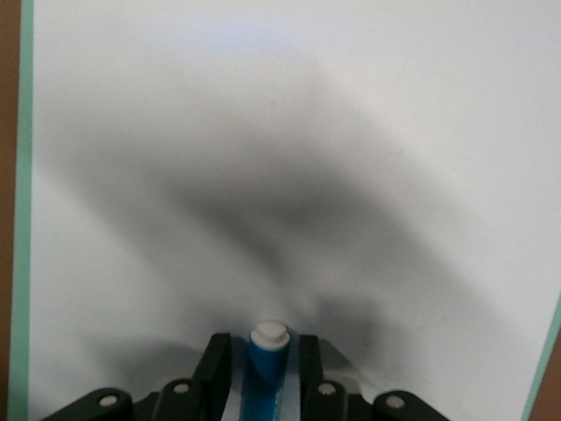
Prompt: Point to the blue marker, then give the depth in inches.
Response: (264, 389), 6.0 in

